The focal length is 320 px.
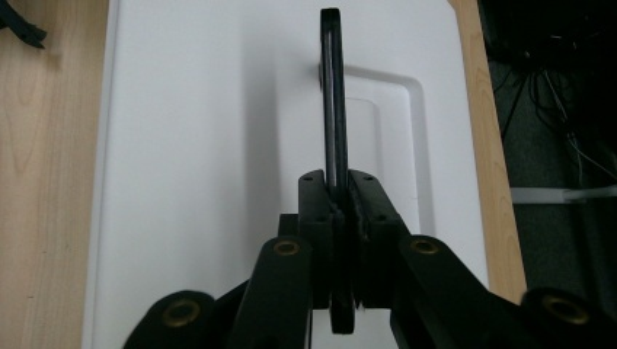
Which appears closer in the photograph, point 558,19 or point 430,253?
point 430,253

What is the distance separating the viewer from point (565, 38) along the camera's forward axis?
122.6 cm

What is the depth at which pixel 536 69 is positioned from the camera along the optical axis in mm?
1370

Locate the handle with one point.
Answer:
(332, 93)

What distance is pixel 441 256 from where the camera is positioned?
0.224ft

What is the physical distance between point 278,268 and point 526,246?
1.470 m

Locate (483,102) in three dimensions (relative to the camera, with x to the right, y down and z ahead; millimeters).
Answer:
(220, -90, 393)

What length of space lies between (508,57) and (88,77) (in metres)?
1.526

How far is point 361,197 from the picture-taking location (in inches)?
3.53

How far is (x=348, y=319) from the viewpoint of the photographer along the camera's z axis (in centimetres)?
8.6

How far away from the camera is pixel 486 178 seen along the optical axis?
376mm

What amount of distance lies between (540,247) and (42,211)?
1.546 meters

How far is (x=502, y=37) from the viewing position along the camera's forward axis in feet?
4.379

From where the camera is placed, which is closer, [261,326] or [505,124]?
[261,326]

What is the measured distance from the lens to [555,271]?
4.155 ft

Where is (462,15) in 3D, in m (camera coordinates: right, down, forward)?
(0.198, -0.204, 0.403)

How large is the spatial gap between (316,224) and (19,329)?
0.803ft

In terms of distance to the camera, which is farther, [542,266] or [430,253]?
[542,266]
